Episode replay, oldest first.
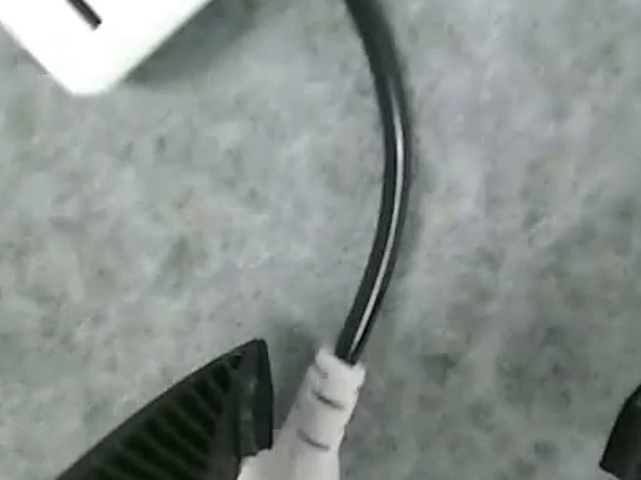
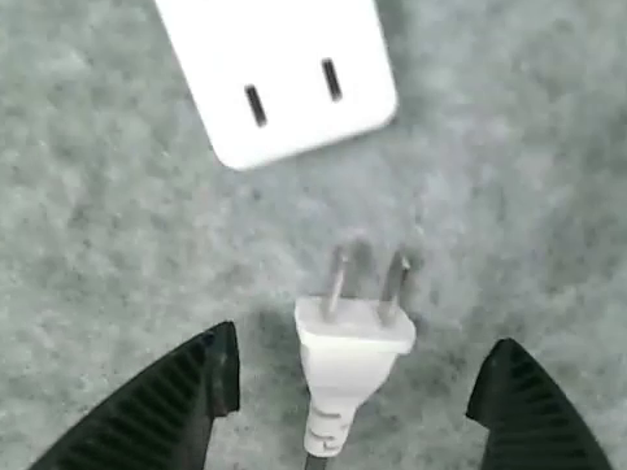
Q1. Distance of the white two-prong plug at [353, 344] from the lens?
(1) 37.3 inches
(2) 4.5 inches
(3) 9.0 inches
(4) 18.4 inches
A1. 2

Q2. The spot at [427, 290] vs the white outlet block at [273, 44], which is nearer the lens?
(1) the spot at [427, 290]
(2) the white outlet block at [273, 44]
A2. 2

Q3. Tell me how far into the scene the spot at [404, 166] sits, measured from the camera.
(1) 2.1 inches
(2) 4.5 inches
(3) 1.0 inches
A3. 2

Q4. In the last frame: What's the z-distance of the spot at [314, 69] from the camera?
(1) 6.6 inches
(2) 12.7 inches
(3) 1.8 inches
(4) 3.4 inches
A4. 4

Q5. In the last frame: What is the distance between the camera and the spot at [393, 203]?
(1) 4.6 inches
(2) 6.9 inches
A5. 1

